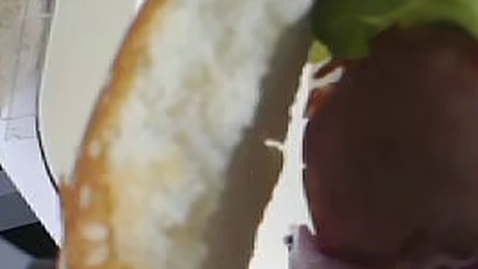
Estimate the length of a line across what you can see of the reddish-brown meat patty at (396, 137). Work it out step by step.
Physical span ≈ 4.2 cm
Edge pixels: (353, 62), (467, 259)
Apparent span = √((467 - 353)² + (259 - 62)²) = 228 px
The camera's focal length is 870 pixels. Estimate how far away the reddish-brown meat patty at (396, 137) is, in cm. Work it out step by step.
Depth = focal length × physical span / apparent span = 870 × 4.2 / 228 = 16.0 cm
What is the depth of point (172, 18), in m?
0.092
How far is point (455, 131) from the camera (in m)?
0.150
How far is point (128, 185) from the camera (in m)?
0.089
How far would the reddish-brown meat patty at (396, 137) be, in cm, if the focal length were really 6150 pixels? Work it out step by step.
Depth = focal length × physical span / apparent span = 6150 × 4.2 / 228 = 113.3 cm
